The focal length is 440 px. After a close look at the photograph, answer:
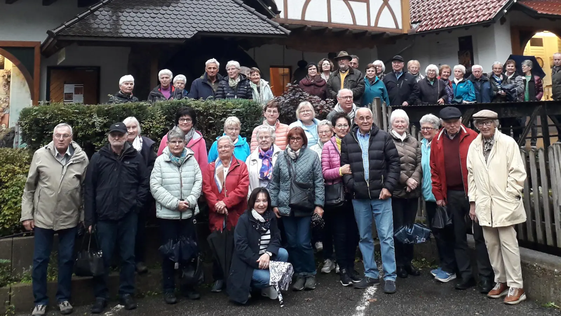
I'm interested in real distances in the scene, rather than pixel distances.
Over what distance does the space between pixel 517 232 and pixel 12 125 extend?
10288 millimetres

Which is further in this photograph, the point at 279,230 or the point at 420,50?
the point at 420,50

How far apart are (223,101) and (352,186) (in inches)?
97.6

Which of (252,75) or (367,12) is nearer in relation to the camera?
(252,75)

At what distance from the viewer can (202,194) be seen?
5.18 meters

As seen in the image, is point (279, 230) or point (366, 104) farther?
point (366, 104)

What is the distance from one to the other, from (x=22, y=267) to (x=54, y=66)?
23.1 feet

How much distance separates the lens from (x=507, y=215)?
4.38m

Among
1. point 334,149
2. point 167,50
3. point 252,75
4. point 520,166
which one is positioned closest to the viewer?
point 520,166

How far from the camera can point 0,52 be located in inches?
396

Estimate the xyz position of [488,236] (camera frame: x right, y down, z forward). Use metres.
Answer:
(2.16, 0.82, 4.61)

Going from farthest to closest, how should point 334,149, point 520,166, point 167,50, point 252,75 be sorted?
point 167,50, point 252,75, point 334,149, point 520,166

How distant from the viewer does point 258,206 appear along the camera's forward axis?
482 cm

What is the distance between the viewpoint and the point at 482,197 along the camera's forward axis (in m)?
4.54

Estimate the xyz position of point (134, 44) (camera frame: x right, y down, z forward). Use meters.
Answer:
(-3.09, -2.40, 9.36)

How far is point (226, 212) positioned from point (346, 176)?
1437mm

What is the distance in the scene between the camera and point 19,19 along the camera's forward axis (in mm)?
10148

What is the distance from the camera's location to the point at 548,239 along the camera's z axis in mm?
4656

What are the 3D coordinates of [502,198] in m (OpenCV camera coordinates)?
(2.22, 0.40, 4.43)

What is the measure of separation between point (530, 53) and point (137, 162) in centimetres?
1492

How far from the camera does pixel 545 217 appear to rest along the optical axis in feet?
15.4

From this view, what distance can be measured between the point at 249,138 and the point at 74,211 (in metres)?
2.70

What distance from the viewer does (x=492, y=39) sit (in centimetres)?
1351
